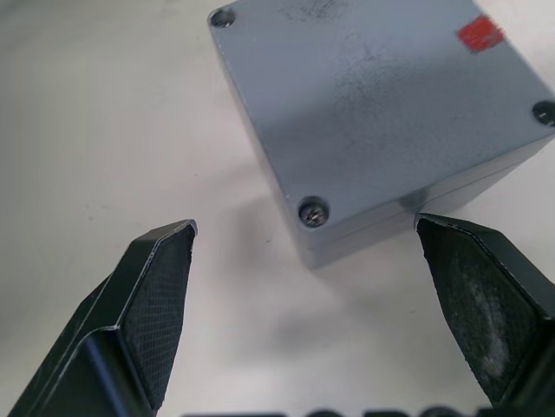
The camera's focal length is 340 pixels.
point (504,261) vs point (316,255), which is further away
Point (316,255)
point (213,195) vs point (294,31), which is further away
Point (213,195)
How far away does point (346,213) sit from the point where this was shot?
About 81 millimeters
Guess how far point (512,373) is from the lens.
About 63 millimeters
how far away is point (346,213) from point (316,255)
About 29 millimeters
